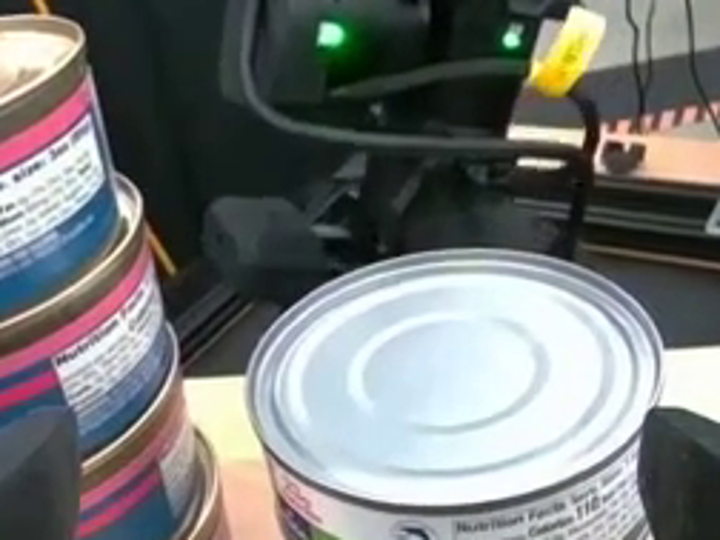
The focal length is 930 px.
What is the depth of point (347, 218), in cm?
41.1
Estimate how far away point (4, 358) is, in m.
0.190
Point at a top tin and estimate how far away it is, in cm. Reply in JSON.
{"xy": [455, 378], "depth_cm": 19.8}
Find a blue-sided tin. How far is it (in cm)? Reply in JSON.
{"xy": [75, 352], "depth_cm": 19.9}
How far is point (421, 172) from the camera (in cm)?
39.0
